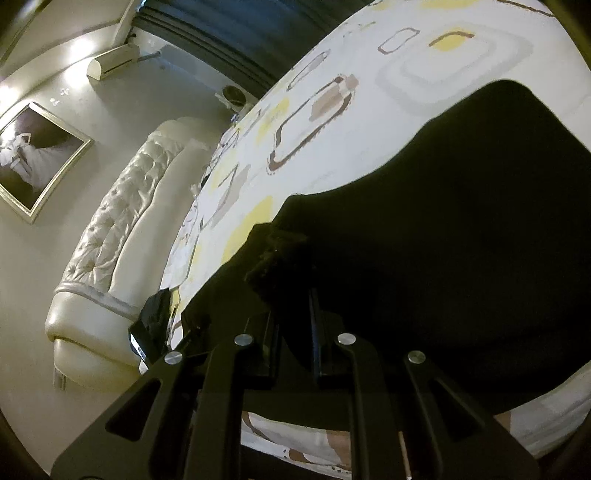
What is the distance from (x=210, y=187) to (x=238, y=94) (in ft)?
6.671

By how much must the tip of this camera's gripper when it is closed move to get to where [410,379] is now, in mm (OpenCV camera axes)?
(35, 7, -75)

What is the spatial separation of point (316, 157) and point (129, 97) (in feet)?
8.401

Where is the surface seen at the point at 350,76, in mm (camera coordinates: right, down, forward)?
(122, -356, 394)

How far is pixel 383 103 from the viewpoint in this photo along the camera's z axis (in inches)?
10.22

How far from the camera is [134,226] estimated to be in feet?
3.339

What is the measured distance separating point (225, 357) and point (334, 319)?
46 millimetres

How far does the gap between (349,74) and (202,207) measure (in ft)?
2.758

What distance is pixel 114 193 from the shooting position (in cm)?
104.5

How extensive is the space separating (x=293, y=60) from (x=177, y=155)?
6.631 ft

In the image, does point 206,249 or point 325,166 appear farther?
point 206,249

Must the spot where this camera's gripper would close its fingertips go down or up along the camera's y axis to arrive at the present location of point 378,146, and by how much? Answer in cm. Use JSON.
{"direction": "up", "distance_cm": 14.3}

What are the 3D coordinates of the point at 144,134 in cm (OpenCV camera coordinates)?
(-134.1, -93.3, 154.5)

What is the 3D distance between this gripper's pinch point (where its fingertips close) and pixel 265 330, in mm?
45

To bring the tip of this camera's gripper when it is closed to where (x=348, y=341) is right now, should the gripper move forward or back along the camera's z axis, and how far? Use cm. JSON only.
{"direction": "back", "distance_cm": 5.5}

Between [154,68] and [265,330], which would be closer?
[265,330]

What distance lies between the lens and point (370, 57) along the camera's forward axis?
0.366 metres

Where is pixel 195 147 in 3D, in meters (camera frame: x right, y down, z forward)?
(-0.738, -0.681, 1.480)

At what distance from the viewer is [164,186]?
3.972ft

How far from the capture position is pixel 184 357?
0.211ft

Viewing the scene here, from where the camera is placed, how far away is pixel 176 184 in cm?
125.4

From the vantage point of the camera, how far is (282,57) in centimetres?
219.3

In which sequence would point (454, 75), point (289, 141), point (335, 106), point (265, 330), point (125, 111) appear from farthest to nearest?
point (125, 111)
point (289, 141)
point (335, 106)
point (454, 75)
point (265, 330)

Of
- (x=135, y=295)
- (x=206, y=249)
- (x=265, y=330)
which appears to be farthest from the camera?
(x=135, y=295)

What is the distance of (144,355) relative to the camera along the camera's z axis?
258 mm

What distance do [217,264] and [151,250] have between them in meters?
0.764

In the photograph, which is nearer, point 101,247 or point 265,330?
point 265,330
